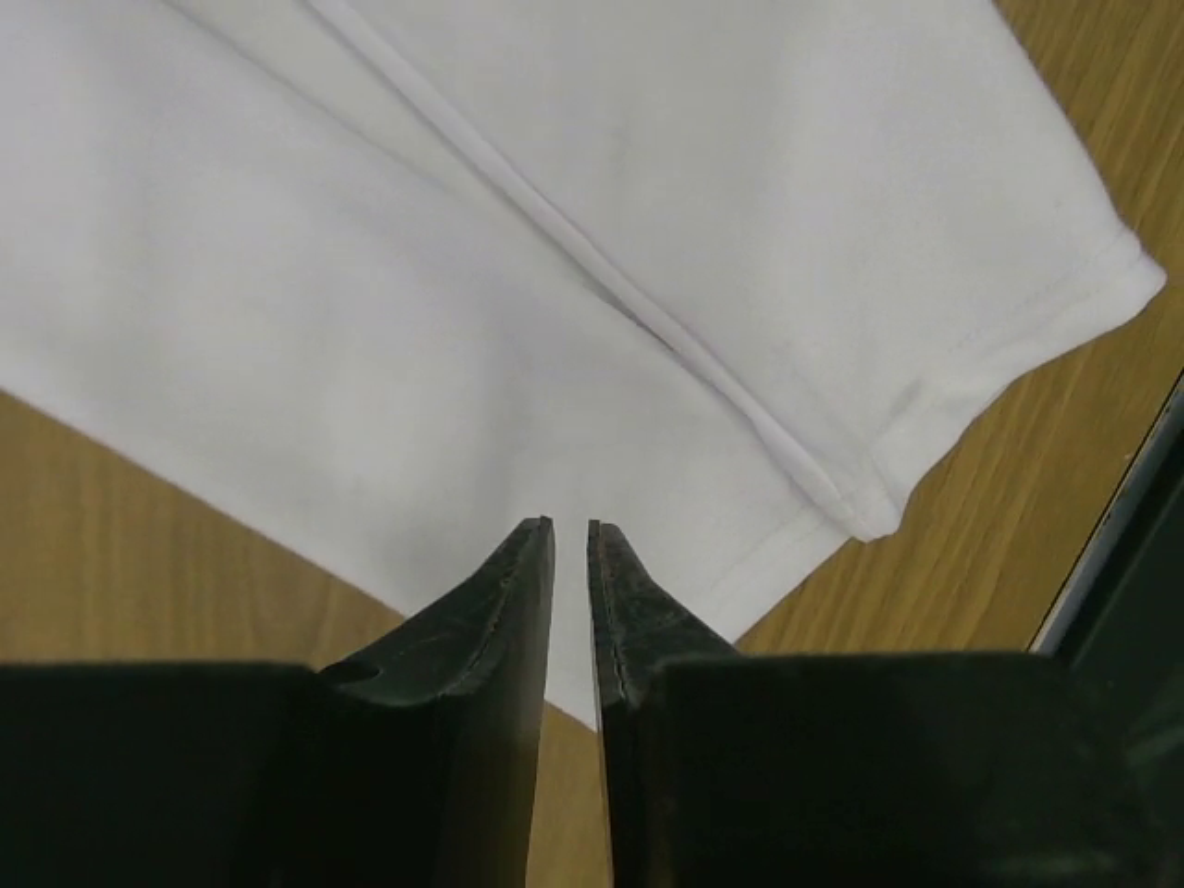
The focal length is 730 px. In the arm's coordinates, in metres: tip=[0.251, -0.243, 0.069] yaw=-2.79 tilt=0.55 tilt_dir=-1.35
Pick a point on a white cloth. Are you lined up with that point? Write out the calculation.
White cloth: pixel (844, 202)
Going straight down, the gripper lands at: (559, 445)
Offset right in the picture ≈ 0.074 m
Offset up in the picture ≈ 0.063 m
Picture right, in the arm's axes = (cos(yaw), sin(yaw)) = (cos(-2.79), sin(-2.79)) = (-0.939, -0.344)
Picture up, in the arm's axes = (-sin(yaw), cos(yaw)) = (0.344, -0.939)
Move = offset right × picture right + offset up × picture up = 0.074 × (-0.939, -0.344) + 0.063 × (0.344, -0.939) = (-0.048, -0.085) m
New position = tip + move = (0.251, -0.243) + (-0.048, -0.085) = (0.203, -0.328) m
Length of the move = √((-0.048)² + (-0.085)²) = 0.098 m
Lined up (within 0.02 m)? 0.098 ≥ 0.02, so no
